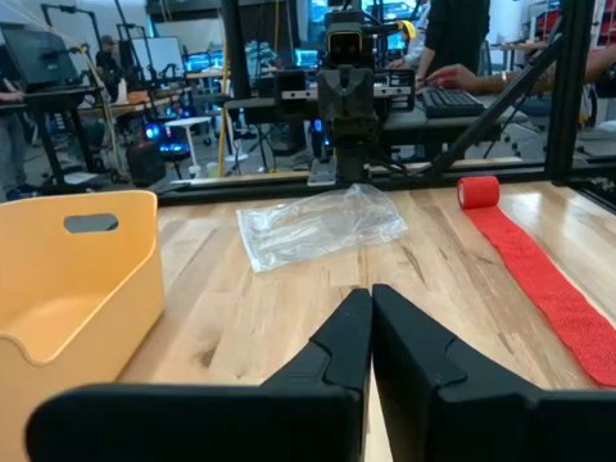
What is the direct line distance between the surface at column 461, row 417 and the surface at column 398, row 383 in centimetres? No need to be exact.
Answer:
A string stretched from the surface at column 461, row 417 to the surface at column 398, row 383 would measure 3 centimeters.
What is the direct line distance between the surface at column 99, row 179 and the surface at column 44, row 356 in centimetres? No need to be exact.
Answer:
A string stretched from the surface at column 99, row 179 to the surface at column 44, row 356 would measure 424 centimeters.
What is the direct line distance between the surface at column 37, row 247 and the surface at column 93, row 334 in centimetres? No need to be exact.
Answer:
A string stretched from the surface at column 37, row 247 to the surface at column 93, row 334 would measure 22 centimeters.
